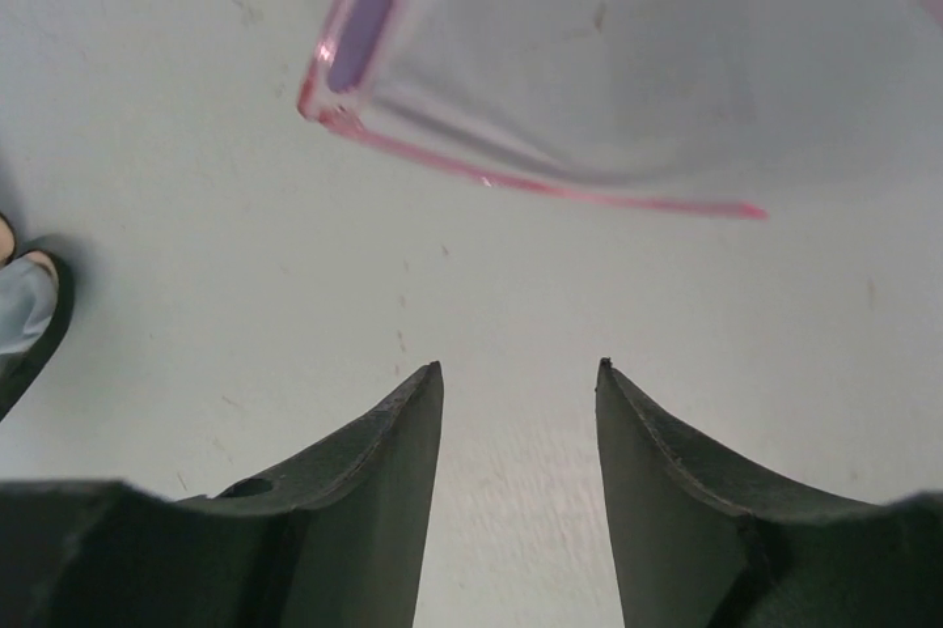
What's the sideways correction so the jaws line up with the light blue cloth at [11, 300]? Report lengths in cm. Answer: left 23.9 cm
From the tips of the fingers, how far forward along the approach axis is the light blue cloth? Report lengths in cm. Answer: 9.0 cm
